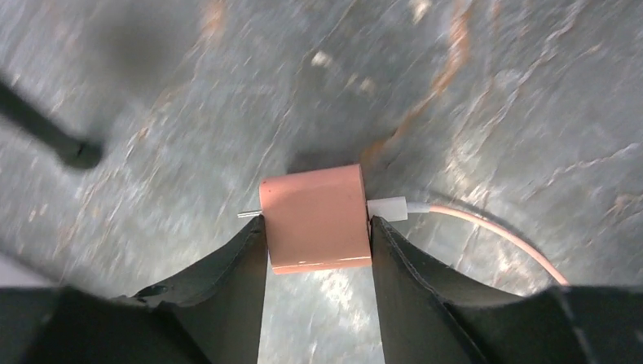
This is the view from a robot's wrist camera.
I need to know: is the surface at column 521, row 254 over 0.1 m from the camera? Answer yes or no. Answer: yes
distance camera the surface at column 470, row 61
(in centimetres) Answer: It's about 14.8 cm away.
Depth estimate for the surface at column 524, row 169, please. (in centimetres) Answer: Maybe 15.1 cm.
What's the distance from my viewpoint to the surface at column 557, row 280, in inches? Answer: The surface at column 557, row 280 sits about 6.1 in away.
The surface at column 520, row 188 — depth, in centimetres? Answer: I'd say 15.3 cm.
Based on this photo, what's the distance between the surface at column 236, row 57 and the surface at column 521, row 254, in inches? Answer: It comes to 6.4 in.
